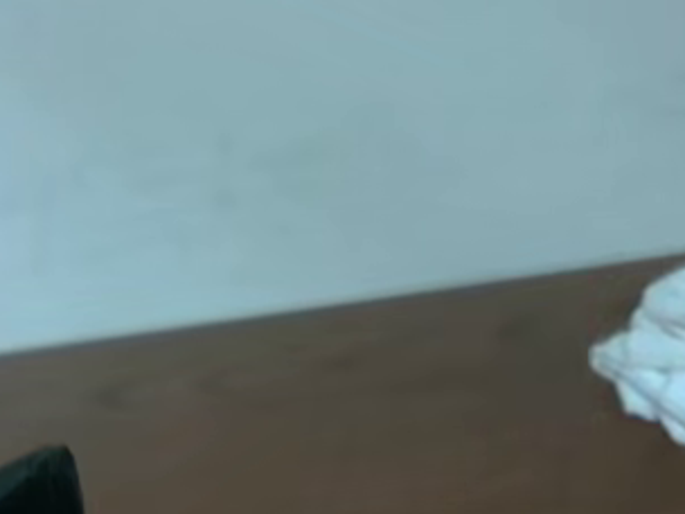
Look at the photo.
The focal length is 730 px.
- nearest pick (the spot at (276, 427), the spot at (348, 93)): The spot at (276, 427)
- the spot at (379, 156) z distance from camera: 61.1 cm
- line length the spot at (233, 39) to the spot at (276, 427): 30.3 cm
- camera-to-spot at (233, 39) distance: 59.5 cm
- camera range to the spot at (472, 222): 62.1 cm
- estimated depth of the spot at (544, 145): 58.4 cm
